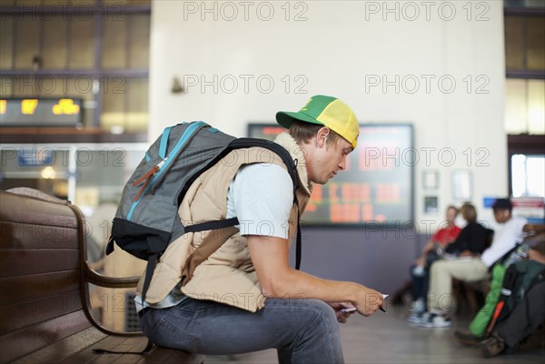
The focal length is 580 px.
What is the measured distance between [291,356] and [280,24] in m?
6.11

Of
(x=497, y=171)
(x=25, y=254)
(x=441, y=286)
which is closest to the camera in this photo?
(x=25, y=254)

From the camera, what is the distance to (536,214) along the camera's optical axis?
6691 mm

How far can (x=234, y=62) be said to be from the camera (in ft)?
23.0

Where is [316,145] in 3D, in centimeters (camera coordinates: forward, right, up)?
(162, 12, 10)

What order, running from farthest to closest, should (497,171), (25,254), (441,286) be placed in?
(497,171) > (441,286) > (25,254)

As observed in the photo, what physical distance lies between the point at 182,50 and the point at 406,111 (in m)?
2.77

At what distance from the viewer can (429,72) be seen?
701 centimetres

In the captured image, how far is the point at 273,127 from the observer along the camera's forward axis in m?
6.82

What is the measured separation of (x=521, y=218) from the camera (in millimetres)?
5340

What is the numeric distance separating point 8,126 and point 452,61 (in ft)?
17.6

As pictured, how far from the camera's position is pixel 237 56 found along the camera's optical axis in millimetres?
7008

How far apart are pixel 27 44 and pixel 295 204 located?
6617 millimetres

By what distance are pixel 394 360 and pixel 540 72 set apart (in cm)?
474

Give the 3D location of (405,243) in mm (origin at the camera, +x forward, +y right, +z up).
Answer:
(6785, 1548, -713)

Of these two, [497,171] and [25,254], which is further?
[497,171]

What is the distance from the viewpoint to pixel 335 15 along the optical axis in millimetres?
7070

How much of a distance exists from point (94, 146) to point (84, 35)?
140 centimetres

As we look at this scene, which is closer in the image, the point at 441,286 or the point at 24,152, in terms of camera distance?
the point at 441,286

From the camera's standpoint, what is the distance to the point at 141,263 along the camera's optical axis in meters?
3.32

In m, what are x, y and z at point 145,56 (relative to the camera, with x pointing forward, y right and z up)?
(7.09, -1.54, 1.52)

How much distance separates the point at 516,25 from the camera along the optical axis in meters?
7.06

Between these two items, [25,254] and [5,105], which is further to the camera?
[5,105]
